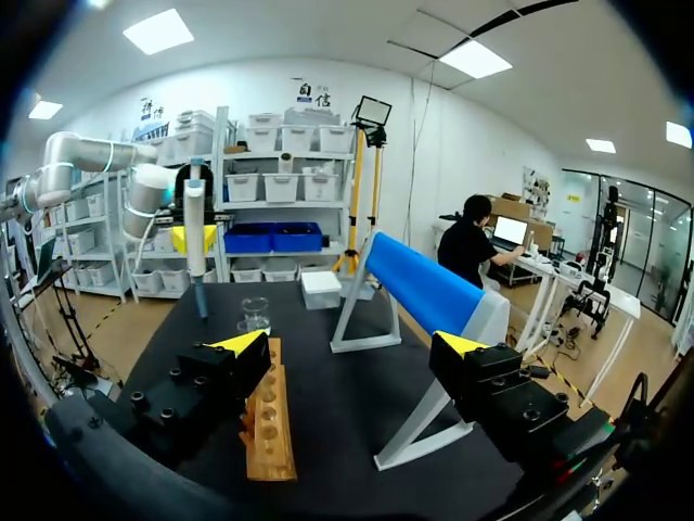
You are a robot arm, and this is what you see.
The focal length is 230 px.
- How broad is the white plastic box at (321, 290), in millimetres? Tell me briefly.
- About 107 mm across.
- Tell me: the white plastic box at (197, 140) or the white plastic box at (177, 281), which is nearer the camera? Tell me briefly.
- Looks like the white plastic box at (197, 140).
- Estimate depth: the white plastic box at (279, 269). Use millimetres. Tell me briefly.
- It's 2108 mm away.
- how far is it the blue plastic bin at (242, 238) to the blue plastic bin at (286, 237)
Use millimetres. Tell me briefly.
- roughly 383 mm
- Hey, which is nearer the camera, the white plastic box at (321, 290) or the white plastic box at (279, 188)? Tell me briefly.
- The white plastic box at (321, 290).
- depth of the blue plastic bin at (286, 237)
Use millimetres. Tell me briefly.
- I'd estimate 1808 mm.
